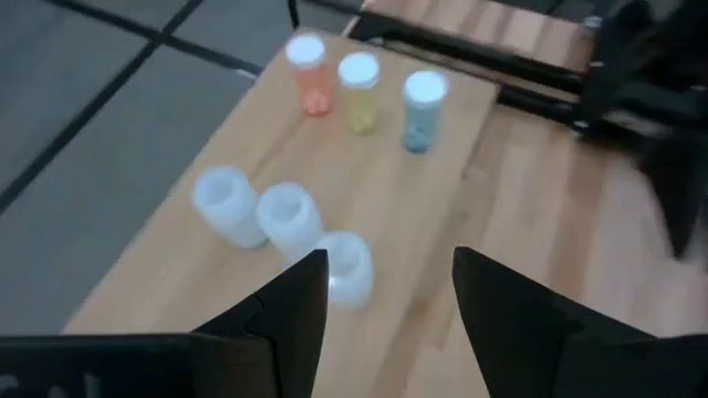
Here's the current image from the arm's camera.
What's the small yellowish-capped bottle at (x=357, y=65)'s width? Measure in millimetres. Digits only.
22
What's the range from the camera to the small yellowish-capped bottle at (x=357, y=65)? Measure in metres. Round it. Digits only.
0.23
